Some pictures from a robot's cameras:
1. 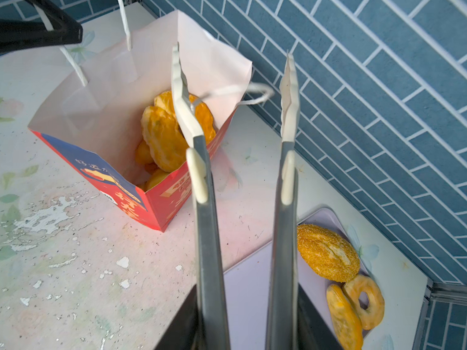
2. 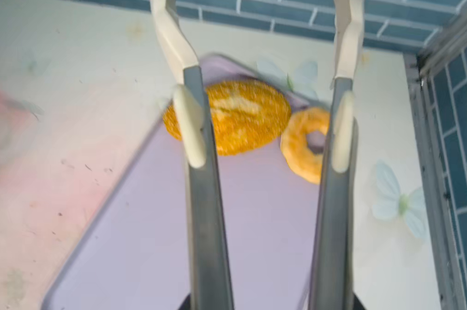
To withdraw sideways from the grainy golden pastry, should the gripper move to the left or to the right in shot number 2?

left

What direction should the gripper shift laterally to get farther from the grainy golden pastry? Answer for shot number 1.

left

